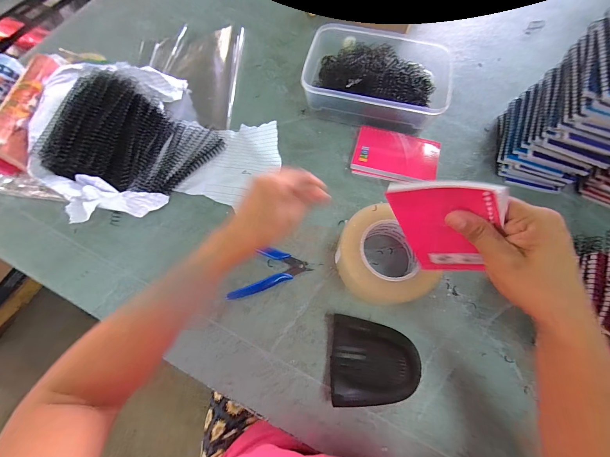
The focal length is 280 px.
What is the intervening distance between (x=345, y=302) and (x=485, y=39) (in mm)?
639

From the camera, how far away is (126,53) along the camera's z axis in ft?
1.84

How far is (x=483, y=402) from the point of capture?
13.22 inches

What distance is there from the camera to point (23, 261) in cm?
40.5

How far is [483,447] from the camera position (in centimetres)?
31.8

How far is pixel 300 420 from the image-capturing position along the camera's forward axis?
0.33 m

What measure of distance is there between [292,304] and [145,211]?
0.24 meters

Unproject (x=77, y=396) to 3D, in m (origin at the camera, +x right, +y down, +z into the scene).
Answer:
(-0.191, 0.141, 0.232)

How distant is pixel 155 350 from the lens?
267 millimetres

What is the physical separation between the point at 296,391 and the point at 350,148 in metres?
0.37

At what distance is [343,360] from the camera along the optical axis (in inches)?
13.10

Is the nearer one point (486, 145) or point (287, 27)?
point (486, 145)

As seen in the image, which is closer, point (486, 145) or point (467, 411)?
point (467, 411)

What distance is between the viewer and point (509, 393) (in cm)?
33.7

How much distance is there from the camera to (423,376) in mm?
342

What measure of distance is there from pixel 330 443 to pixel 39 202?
1.754ft

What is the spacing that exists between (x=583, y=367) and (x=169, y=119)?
58.9 cm

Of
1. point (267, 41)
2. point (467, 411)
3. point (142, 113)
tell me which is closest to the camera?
point (467, 411)

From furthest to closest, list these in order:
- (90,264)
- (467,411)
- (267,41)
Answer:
(267,41) > (90,264) > (467,411)

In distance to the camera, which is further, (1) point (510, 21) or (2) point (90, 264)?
(1) point (510, 21)

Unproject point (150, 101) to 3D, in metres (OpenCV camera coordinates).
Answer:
(-0.254, -0.209, 0.456)

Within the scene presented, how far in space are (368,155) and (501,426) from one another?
1.291 ft

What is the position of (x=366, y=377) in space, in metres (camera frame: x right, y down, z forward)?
(0.072, 0.175, 0.324)
